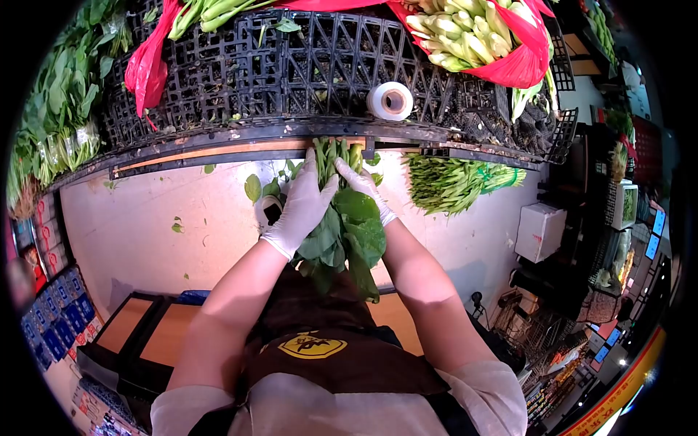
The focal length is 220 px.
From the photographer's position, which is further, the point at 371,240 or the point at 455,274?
the point at 455,274

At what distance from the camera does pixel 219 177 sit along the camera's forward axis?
99.8 cm

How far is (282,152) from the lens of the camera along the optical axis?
1.752ft

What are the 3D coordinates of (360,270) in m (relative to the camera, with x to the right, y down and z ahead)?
(0.024, 0.085, 0.354)

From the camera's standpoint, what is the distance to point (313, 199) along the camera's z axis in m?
0.333

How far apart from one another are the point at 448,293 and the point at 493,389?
174 mm

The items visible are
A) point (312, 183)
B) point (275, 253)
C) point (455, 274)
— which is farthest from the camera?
point (455, 274)

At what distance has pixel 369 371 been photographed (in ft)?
0.612

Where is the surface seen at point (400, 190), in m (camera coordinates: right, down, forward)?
(0.312, -0.158, 1.229)

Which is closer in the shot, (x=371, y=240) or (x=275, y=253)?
(x=275, y=253)

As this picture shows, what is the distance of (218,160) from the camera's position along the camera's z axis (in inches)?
19.76

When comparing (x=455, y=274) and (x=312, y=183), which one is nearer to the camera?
(x=312, y=183)

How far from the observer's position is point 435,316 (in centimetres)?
28.5

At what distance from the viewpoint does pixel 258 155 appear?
20.59 inches

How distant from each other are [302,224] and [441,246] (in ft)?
4.361

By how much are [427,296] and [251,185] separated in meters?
0.996

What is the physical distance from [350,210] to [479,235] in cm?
150.1

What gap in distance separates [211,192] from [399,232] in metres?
1.021

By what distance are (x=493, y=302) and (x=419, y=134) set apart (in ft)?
7.077

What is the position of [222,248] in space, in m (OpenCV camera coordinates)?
(-0.678, 0.166, 1.093)

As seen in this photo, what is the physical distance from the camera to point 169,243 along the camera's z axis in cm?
99.0

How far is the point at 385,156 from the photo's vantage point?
1159 millimetres

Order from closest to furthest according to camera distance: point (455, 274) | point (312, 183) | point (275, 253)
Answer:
point (275, 253) → point (312, 183) → point (455, 274)
